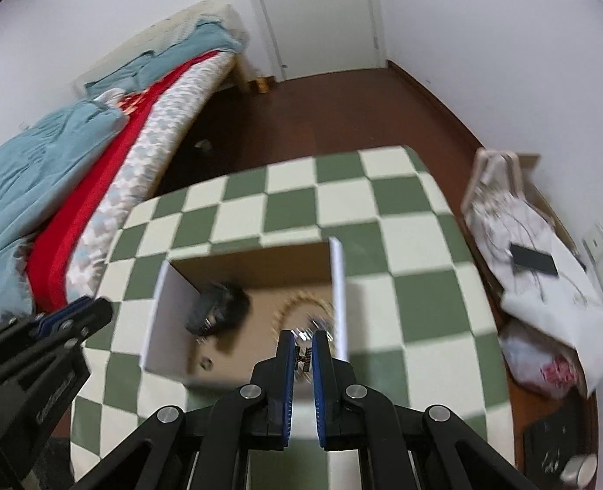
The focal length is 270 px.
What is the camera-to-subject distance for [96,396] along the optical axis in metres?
0.249

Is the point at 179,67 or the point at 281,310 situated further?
the point at 179,67

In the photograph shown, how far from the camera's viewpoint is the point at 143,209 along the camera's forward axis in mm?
466

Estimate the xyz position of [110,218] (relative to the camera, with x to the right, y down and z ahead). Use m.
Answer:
(-0.422, -0.070, 0.489)

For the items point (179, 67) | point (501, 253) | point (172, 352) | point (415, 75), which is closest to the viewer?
point (172, 352)

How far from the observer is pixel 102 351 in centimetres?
29.2

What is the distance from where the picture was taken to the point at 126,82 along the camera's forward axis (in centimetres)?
145.2

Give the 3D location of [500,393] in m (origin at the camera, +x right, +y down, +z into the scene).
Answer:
(0.192, 0.136, 0.176)

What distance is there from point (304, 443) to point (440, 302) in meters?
0.192

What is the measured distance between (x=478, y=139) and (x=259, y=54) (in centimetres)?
170.9

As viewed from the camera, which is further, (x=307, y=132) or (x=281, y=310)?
(x=307, y=132)

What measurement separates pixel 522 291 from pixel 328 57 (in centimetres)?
212.5

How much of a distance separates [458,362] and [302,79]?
7.469 ft

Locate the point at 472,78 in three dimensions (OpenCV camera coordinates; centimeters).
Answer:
(72.7, -74.2, 82.1)

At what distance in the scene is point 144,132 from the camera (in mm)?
702

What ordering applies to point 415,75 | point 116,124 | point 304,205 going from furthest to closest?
1. point 415,75
2. point 116,124
3. point 304,205

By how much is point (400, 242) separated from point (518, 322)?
0.522m

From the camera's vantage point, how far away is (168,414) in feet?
0.192

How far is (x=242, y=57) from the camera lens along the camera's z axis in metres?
1.732

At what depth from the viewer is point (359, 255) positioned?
0.301 meters

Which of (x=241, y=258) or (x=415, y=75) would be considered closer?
(x=241, y=258)

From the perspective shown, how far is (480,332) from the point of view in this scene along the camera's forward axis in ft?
0.712

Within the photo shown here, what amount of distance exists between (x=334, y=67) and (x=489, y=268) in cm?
203.1
